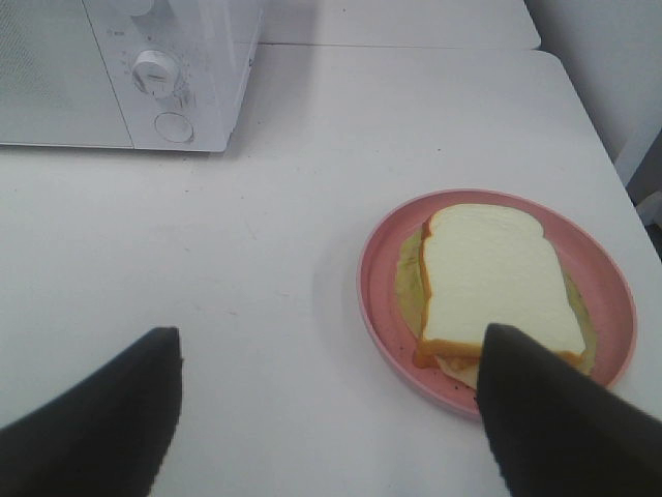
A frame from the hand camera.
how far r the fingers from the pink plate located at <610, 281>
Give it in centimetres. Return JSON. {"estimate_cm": 36.0}
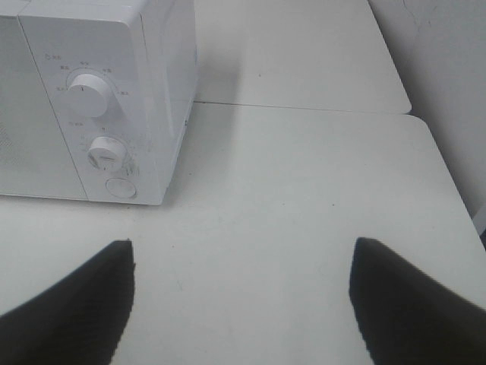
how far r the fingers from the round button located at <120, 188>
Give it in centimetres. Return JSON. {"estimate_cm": 36.7}
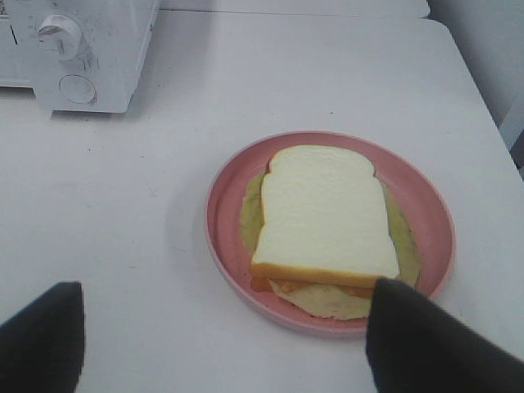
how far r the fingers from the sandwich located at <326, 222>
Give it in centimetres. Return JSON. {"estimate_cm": 28.0}
